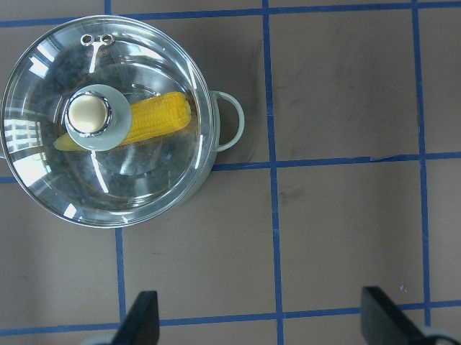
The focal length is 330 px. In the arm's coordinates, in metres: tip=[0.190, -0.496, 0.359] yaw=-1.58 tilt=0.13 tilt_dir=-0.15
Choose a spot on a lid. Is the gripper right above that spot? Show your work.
Lid: at (159, 180)
Where the gripper would land: (237, 217)
Error right in the picture ≈ -0.107 m
Error up in the picture ≈ 0.058 m
Picture right, in the arm's axes = (cos(yaw), sin(yaw)) = (cos(-1.58), sin(-1.58)) = (-0.009, -1.000)
Picture up, in the arm's axes = (-sin(yaw), cos(yaw)) = (1.000, -0.009)
Move = error right × picture right + error up × picture up = -0.107 × (-0.009, -1.000) + 0.058 × (1.000, -0.009) = (0.059, 0.106) m
New position = tip + move = (0.190, -0.496) + (0.059, 0.106) = (0.249, -0.390) m
Distance to move = √(0.059² + 0.106²) = 0.121 m
Lined up (within 0.02 m)? 0.121 ≥ 0.02, so no
